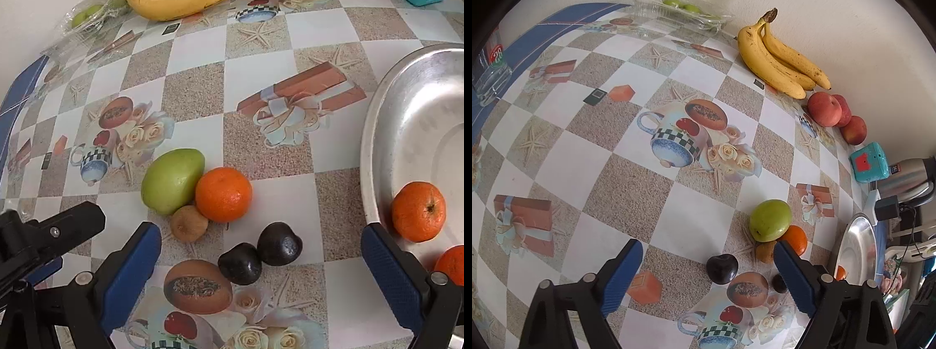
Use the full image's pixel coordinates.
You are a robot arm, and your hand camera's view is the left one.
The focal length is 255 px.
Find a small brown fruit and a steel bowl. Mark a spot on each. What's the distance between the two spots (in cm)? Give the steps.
Small brown fruit: pixel (188, 223), depth ~ 15.6 cm
Steel bowl: pixel (397, 100), depth ~ 16.1 cm
Gap across the image ~ 16.7 cm
Depth gap = 16.1 - 15.6 = 0.5 cm
Total distance = sqrt(gap across the image**2 + depth gap**2) = sqrt(16.7**2 + 0.5**2) = 16.7 cm
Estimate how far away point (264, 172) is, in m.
0.182
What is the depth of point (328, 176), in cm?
17.1
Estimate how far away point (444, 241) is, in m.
0.131
